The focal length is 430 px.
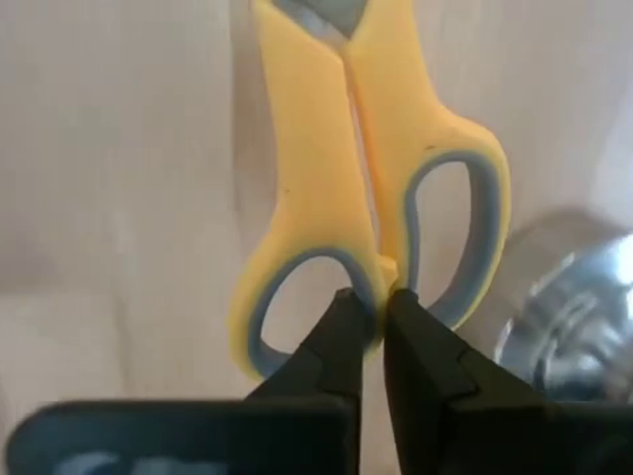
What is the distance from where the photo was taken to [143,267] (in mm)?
167

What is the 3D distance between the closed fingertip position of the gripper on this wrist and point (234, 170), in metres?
0.083

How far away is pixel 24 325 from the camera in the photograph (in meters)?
0.162

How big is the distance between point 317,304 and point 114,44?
12.8 cm

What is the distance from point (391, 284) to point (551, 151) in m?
0.157

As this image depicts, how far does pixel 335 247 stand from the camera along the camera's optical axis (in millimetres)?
88

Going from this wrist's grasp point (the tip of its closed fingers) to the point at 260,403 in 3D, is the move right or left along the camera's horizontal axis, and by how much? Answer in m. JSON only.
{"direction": "left", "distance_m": 0.019}

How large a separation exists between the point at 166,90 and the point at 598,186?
218mm

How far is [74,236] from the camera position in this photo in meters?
0.156

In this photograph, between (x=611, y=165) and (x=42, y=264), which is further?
(x=611, y=165)

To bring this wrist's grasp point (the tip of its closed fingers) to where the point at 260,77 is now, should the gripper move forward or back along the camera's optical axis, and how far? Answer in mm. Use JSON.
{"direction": "forward", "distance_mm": 45}

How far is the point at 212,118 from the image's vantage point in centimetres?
15.5

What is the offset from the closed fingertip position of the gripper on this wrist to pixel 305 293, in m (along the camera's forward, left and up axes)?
(0.084, 0.019, -0.007)

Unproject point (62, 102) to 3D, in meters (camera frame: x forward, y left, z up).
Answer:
(0.139, 0.082, 0.044)

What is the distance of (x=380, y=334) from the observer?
9.5 centimetres

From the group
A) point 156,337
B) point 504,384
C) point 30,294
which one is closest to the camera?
point 504,384

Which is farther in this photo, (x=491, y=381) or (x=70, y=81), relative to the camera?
(x=70, y=81)

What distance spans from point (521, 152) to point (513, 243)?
0.047 meters

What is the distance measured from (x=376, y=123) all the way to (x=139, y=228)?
4.36 inches

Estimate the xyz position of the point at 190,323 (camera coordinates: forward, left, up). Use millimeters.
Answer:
(182, 53, -36)

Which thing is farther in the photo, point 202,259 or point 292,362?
point 202,259

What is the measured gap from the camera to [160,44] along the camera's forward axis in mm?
141

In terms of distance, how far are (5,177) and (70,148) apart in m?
0.022

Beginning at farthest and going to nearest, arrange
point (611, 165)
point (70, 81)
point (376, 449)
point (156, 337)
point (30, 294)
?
point (376, 449), point (611, 165), point (156, 337), point (30, 294), point (70, 81)

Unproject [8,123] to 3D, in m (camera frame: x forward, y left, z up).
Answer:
(0.137, 0.097, 0.036)

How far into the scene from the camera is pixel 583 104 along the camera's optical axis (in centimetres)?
20.1

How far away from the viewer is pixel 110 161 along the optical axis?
0.492 feet
